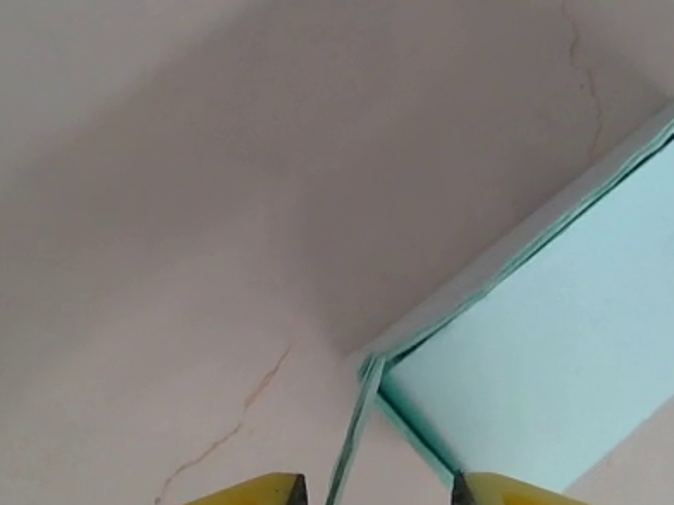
pixel (x=153, y=480) camera distance ... 235 mm
pixel (x=594, y=176) distance from lens ... 236 mm
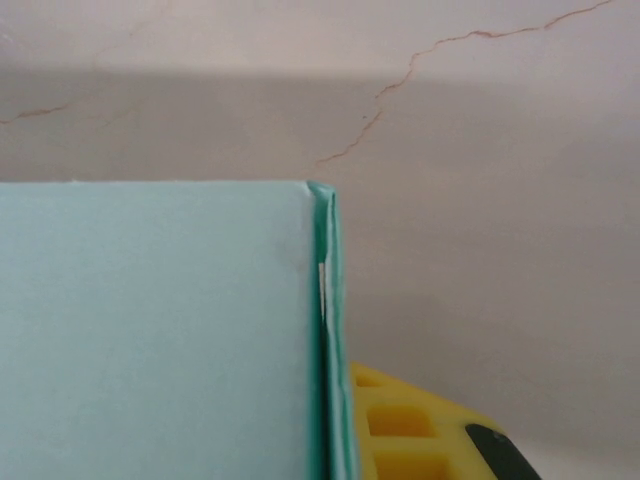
pixel (x=257, y=180) camera distance ... 157 mm
pixel (x=598, y=385) distance from lens ... 119 mm
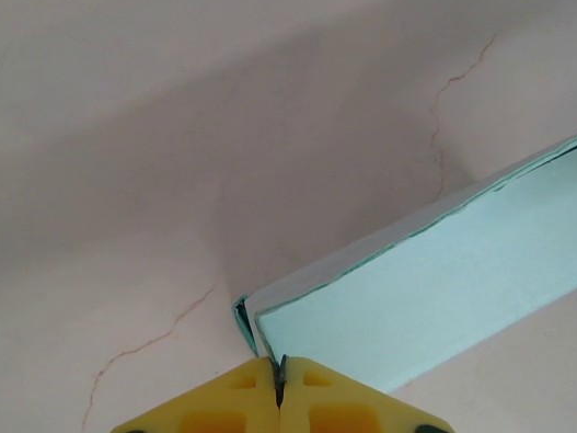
pixel (x=142, y=87) camera distance ... 242 mm
pixel (x=463, y=122) distance from lens ... 259 mm
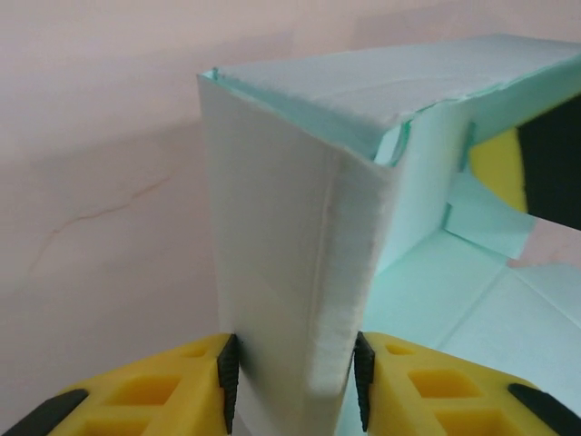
pixel (x=281, y=287) camera distance ... 74 mm
pixel (x=361, y=353) distance from lens ... 84 mm
